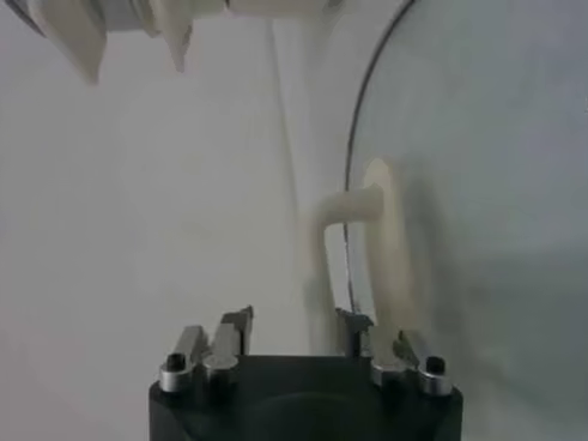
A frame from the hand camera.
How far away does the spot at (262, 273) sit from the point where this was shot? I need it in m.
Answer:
0.56 metres
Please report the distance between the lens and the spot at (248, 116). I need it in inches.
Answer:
23 inches
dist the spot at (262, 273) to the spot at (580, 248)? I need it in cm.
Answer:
45 centimetres
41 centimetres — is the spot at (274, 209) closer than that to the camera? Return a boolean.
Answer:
False
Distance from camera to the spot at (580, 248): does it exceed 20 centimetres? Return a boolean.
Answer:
False
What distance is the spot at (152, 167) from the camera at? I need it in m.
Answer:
0.56 metres
